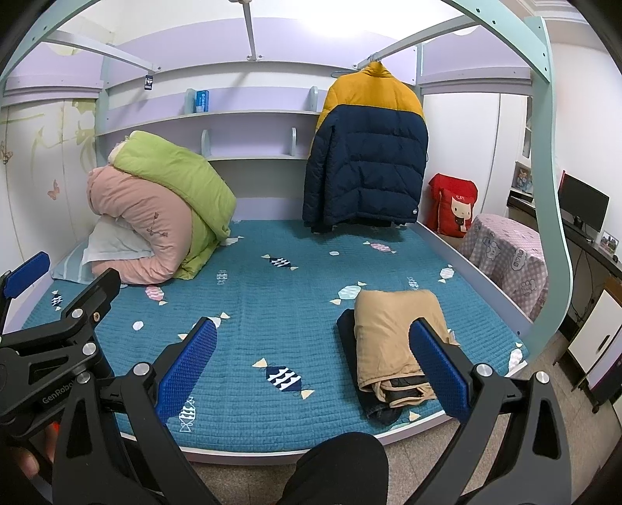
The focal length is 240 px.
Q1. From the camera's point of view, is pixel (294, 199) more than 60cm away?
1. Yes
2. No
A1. 1

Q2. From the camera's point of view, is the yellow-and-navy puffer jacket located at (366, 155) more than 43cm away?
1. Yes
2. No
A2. 1

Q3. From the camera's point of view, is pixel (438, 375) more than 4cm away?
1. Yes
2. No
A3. 1

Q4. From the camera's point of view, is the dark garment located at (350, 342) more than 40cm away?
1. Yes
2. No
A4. 1

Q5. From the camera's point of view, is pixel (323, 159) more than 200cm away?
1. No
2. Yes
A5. 1

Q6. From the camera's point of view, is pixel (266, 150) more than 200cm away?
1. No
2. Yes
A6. 1

